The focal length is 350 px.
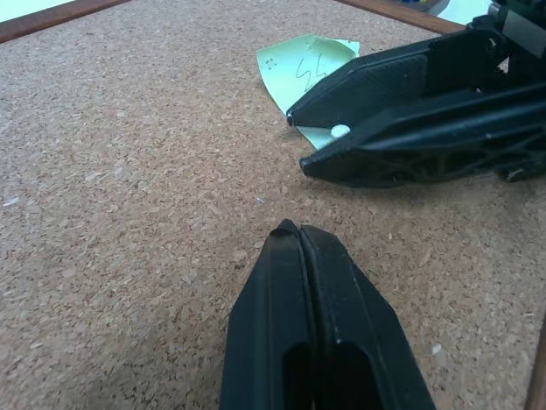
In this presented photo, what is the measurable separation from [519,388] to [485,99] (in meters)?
0.07

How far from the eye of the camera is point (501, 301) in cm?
9.9

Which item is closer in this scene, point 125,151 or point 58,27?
point 125,151

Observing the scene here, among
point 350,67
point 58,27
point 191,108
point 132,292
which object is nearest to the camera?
point 132,292

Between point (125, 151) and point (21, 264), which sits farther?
point (125, 151)

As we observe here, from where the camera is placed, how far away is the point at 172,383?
0.08 m

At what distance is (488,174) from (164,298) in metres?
0.12

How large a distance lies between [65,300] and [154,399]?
37 mm

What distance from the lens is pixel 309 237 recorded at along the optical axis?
0.09m

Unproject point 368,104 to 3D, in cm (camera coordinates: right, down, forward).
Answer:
(3.6, -3.7, 12.8)

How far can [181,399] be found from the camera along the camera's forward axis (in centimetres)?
7.9

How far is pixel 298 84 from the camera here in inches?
6.20

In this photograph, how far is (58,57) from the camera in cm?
16.9

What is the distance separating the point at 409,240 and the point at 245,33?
151 millimetres

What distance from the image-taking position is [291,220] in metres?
0.11

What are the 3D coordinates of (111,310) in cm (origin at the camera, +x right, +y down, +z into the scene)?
(-4.3, 2.8, 9.0)

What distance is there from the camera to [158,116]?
0.14 meters

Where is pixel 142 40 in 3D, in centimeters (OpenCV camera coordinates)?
(-7.1, -8.9, 18.5)

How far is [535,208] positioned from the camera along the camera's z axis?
4.83 inches

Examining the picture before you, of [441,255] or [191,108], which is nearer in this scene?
[441,255]

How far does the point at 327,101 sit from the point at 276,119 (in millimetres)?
26

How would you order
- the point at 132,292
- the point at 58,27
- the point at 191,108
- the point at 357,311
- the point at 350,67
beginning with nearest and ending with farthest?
the point at 357,311, the point at 132,292, the point at 350,67, the point at 191,108, the point at 58,27
